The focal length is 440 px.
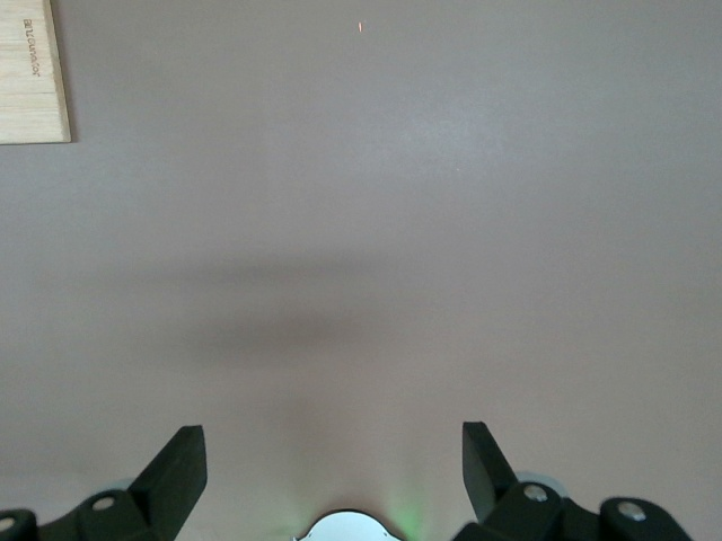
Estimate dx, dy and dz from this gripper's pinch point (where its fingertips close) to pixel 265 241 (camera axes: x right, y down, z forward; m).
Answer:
(-0.131, -0.104, 0.468)

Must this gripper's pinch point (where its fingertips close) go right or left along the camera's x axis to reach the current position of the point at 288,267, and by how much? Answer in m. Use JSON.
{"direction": "left", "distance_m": 0.099}

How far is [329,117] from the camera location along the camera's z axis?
23.45 inches

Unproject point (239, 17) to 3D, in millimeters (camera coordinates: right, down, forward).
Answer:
(-165, -339, 575)

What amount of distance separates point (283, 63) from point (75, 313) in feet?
1.596

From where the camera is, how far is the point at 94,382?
2.242 feet

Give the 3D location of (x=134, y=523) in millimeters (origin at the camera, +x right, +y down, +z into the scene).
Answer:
(-51, 56, 96)

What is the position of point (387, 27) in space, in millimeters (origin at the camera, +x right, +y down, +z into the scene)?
(31, -323, 571)

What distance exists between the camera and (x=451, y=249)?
0.626 metres

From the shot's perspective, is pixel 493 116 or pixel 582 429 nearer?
pixel 493 116

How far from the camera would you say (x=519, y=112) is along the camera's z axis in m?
0.586

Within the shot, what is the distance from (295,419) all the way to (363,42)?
1.835 feet

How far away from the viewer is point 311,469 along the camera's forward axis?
70.1 centimetres

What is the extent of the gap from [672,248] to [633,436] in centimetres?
29.6

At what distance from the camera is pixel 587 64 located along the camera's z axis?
0.572 m

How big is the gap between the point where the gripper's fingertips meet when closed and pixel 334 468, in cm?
59.5

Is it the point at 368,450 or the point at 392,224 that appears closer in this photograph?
the point at 392,224

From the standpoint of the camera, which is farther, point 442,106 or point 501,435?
point 501,435

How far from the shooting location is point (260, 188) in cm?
61.8

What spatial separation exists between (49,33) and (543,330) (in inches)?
31.66

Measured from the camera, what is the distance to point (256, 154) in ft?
1.996

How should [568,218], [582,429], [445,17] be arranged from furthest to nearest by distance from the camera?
1. [582,429]
2. [568,218]
3. [445,17]

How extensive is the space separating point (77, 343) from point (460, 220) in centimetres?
61.2

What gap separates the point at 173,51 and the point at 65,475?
2.269 ft

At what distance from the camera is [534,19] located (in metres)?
0.564

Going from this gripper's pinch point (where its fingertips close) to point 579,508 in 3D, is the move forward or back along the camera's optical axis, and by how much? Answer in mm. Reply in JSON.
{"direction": "back", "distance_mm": 59}

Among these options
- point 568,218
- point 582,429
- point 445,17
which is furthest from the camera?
point 582,429
